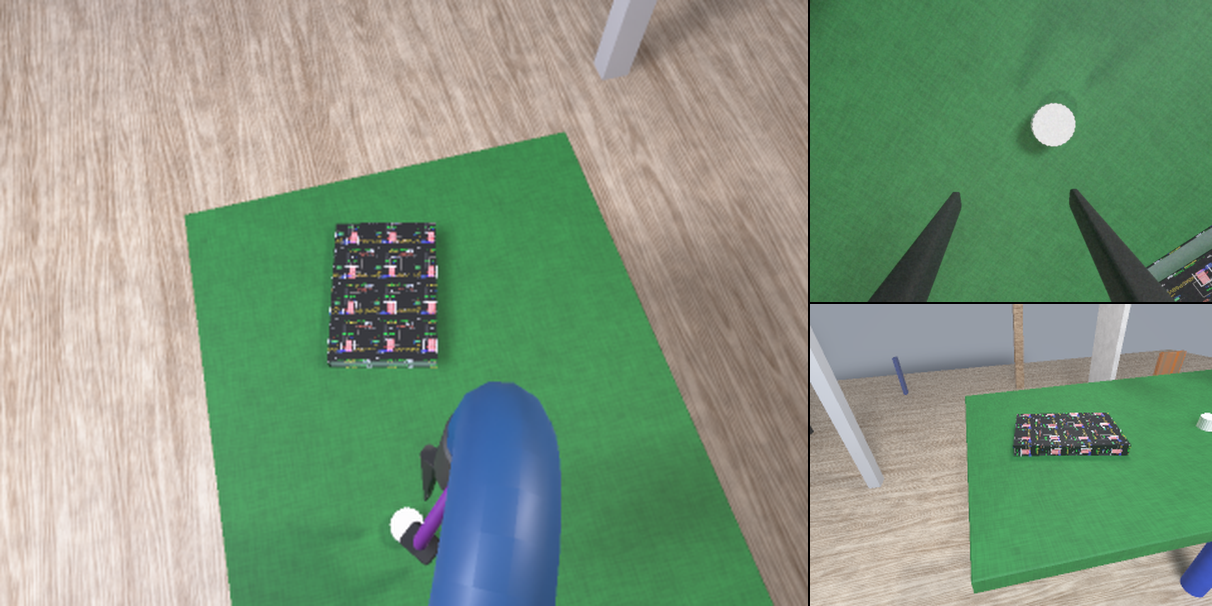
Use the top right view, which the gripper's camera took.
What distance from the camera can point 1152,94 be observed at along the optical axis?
0.23 metres

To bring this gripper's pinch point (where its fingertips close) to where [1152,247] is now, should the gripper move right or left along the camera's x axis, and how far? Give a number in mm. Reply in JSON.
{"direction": "right", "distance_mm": 176}

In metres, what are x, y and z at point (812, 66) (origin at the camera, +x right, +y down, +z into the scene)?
(-0.219, -0.093, 0.235)

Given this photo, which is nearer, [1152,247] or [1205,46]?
[1205,46]

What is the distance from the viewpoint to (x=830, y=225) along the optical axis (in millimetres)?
271

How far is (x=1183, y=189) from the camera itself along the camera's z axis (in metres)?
0.25

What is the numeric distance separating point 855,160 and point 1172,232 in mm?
396

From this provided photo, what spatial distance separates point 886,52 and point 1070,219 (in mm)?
285

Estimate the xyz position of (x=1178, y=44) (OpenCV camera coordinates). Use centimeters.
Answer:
(17.6, -11.2, 22.3)

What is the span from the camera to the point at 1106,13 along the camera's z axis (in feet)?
0.72

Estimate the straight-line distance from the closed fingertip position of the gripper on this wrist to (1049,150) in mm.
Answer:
137

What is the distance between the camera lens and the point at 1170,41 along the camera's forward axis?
22.3cm

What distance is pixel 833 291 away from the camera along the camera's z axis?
0.29m

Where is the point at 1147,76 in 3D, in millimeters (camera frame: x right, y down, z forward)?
(147, -80, 230)

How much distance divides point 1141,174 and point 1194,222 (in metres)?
0.09

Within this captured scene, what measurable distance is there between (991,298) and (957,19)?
343 millimetres

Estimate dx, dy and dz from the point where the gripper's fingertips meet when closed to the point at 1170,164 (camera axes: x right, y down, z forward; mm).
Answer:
(182, -11, 127)

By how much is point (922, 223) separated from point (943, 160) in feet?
0.29

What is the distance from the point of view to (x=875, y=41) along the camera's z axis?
22.9 centimetres

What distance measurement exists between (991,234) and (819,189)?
21.8 centimetres

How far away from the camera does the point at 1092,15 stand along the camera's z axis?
0.22 metres

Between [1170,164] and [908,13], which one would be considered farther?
[1170,164]

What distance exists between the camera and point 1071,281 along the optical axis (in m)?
0.28
